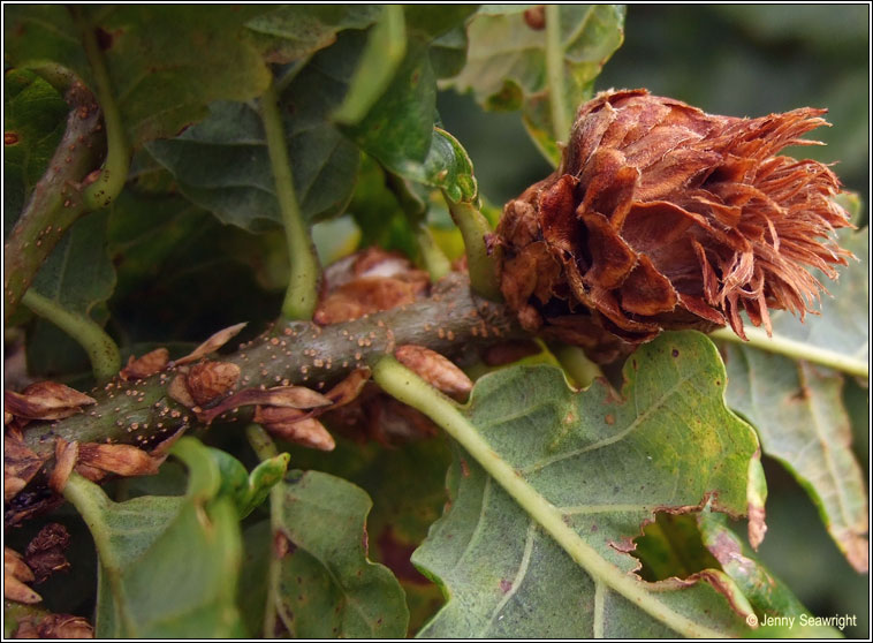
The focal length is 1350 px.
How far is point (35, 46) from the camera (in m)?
0.075
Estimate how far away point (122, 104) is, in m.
0.079
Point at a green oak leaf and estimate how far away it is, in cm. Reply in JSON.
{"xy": [585, 498], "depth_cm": 8.6}
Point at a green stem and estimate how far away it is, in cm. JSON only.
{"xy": [290, 217], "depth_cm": 9.2}
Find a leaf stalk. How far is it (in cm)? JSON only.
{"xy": [80, 333], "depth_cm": 8.8}
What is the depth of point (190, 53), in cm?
7.6
